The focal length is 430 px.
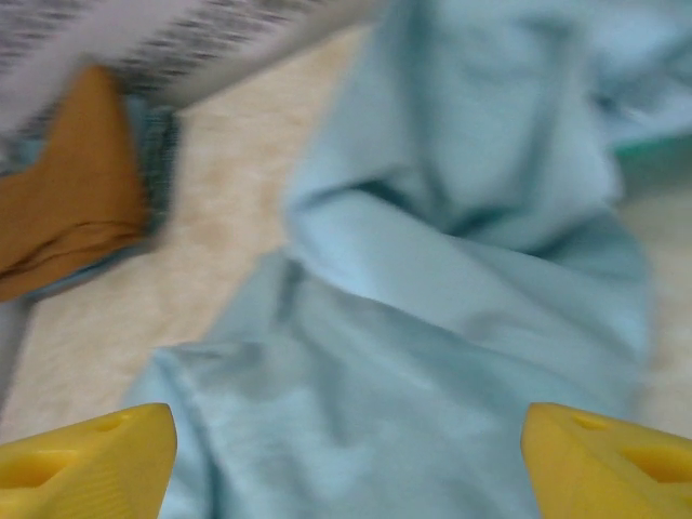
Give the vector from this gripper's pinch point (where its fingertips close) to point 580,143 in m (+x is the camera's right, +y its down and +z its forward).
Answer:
(0.110, -0.093, 0.106)

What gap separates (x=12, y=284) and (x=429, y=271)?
2.147 ft

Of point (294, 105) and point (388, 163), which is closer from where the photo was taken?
point (388, 163)

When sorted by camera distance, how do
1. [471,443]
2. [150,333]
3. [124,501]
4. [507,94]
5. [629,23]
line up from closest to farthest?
[124,501], [629,23], [507,94], [471,443], [150,333]

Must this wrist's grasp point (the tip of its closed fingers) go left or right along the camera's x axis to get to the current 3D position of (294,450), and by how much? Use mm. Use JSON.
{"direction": "left", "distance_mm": 38}

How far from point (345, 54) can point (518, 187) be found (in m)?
0.35

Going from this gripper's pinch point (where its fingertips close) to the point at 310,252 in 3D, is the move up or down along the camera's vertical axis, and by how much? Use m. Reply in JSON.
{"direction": "up", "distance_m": 0.043}

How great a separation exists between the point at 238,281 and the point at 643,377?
36.7 cm

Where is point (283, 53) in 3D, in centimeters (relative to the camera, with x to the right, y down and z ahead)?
(-8.3, -28.2, 56.6)

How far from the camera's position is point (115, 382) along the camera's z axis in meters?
0.51

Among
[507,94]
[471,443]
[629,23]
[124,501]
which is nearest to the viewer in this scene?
[124,501]

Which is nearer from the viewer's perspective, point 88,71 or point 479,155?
point 479,155

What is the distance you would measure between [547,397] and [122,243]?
0.50m

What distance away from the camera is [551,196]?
0.760 feet

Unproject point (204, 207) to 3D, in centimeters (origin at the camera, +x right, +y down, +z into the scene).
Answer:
(-18.0, -7.3, 54.2)

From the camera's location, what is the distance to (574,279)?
0.26 meters

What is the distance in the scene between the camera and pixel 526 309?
0.785 feet

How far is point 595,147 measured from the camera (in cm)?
19.4

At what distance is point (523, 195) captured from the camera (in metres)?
0.24

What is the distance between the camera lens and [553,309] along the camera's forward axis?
0.802 ft

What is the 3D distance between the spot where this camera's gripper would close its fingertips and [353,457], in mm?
224

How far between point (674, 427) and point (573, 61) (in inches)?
8.23

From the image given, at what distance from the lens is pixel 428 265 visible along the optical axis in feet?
0.81

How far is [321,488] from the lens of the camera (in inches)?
11.52

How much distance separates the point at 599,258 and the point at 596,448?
0.801 ft

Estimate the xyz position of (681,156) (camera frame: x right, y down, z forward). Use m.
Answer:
(0.227, -0.073, 0.285)

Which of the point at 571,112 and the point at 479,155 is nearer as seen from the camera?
the point at 571,112
